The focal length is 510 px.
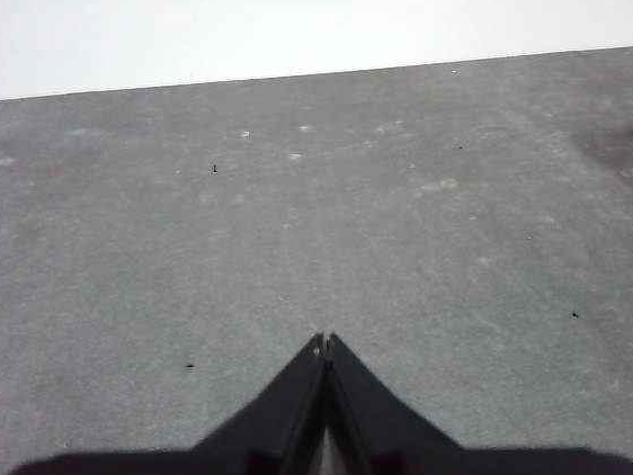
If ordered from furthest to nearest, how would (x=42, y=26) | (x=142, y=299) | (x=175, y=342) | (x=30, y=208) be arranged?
(x=42, y=26) > (x=30, y=208) > (x=142, y=299) > (x=175, y=342)

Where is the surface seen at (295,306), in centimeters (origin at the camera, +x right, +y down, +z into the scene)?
(-1.3, 4.2, 30.9)

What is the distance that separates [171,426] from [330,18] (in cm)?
57.2

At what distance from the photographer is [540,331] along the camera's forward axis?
0.282m

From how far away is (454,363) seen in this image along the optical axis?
26.6cm

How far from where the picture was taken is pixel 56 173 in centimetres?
48.1

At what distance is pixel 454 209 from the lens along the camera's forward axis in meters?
0.395

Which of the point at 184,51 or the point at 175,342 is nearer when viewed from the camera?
the point at 175,342

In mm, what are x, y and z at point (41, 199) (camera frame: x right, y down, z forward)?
(-232, -32, 439)

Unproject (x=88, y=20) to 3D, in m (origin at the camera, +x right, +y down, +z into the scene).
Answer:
(-0.278, -0.264, 0.637)

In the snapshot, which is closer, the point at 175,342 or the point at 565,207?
the point at 175,342

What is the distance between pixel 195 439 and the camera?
236mm

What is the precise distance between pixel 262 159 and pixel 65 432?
30.6 cm

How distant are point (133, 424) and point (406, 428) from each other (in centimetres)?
19.9

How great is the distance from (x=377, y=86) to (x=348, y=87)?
3.7 centimetres

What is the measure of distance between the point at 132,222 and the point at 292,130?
213mm

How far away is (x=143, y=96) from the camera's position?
660 mm

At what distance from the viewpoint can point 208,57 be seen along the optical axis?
67.9 cm

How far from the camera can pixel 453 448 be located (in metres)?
0.076

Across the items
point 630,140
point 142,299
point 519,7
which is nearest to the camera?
point 142,299

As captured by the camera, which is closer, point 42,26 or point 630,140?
point 630,140

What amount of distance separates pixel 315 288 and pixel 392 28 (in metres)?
0.484

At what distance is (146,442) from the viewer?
236 mm
